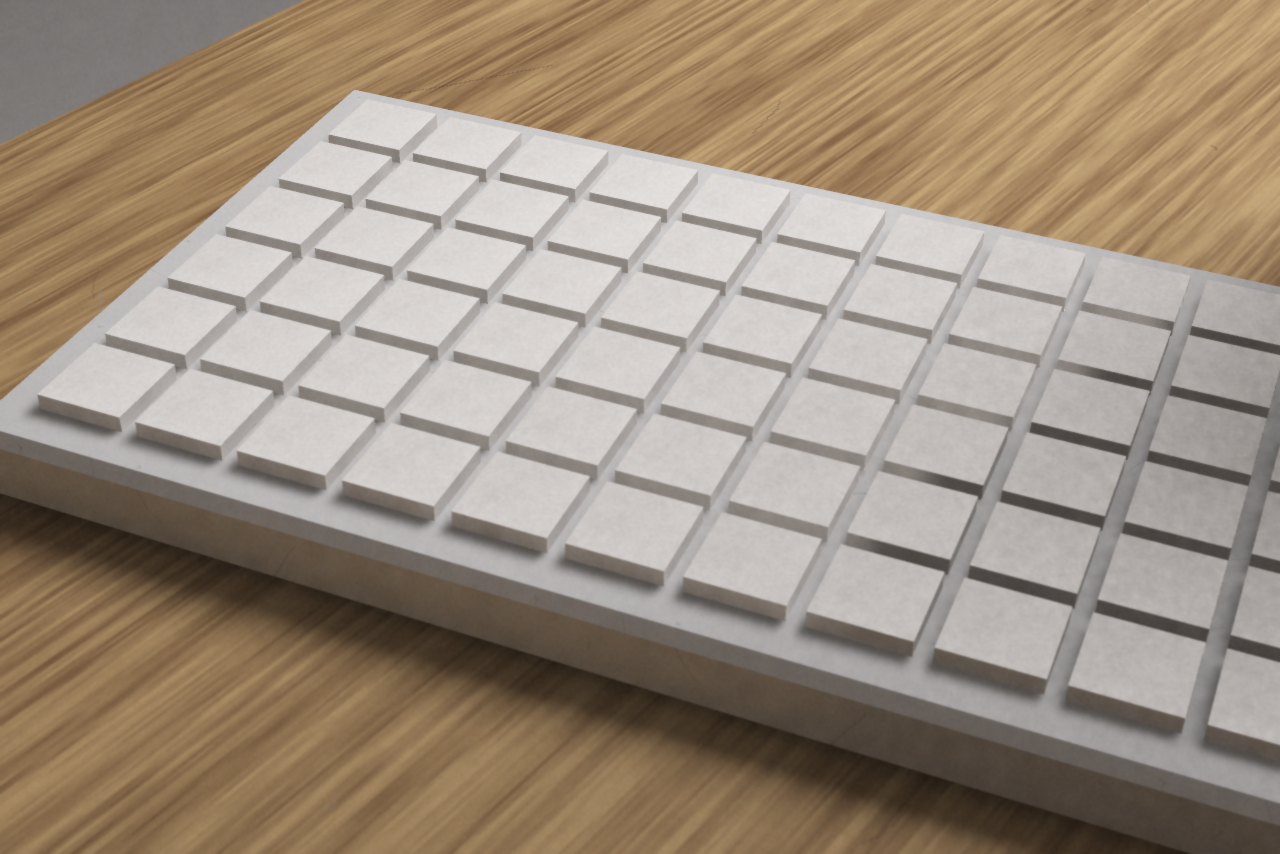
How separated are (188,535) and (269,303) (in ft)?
0.17

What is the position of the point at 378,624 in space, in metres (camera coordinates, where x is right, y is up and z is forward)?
(-0.040, -0.031, 0.303)

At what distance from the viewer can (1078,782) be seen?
266 millimetres

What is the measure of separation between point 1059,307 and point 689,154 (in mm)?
106

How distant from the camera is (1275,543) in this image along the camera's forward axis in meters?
0.29

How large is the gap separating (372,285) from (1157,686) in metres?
0.15

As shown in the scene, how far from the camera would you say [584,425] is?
1.036ft

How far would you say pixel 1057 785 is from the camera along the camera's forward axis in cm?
26.8

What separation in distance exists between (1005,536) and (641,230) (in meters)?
0.10

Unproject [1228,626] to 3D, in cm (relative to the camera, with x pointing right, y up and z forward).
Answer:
(8.5, -2.9, 28.4)

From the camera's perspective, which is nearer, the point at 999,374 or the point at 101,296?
the point at 999,374

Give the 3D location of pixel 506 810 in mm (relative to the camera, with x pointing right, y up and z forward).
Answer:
(-19, -53, 273)

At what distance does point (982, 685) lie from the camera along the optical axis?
0.898 ft

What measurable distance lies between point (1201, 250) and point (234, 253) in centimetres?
18.9

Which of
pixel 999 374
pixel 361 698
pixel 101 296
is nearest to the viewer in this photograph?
pixel 361 698

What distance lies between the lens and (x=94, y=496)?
1.034 feet

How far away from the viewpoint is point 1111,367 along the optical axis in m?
0.33

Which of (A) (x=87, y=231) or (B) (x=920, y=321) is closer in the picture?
(B) (x=920, y=321)

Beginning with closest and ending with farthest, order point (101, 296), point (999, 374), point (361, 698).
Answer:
point (361, 698)
point (999, 374)
point (101, 296)

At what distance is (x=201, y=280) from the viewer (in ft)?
1.14

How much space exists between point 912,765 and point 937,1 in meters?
0.26

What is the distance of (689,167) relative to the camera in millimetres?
388

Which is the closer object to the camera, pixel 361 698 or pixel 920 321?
pixel 361 698
